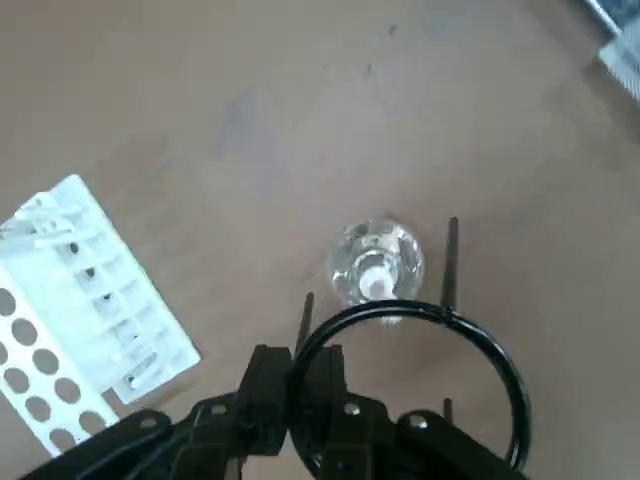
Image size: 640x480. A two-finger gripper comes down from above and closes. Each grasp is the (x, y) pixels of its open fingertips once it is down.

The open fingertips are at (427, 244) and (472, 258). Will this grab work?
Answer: Yes

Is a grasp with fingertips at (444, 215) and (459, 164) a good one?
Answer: No

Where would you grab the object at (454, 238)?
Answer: [[428, 241], [473, 257]]

